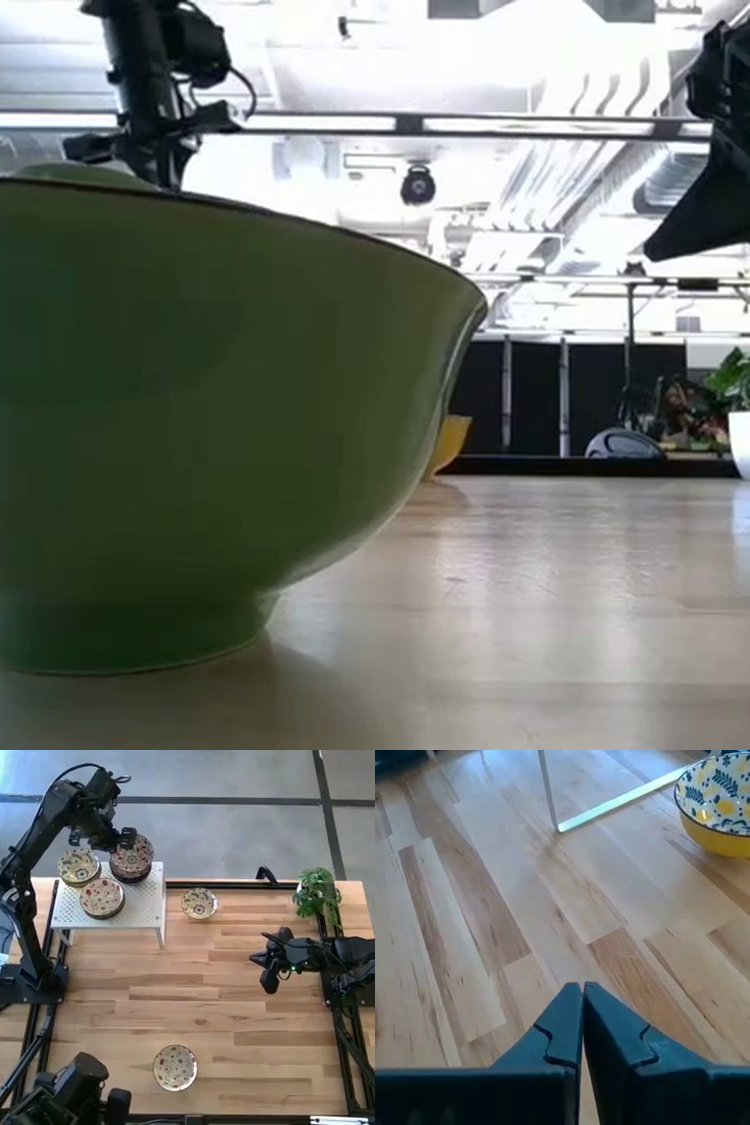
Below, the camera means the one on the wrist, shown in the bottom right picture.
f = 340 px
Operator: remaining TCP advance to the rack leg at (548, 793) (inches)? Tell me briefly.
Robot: 11.2 inches more.
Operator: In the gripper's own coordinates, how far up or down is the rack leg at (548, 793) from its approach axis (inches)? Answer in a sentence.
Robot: Moving 2.9 inches up aligns it.
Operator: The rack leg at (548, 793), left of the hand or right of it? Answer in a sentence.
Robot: Pretty sure it's left.
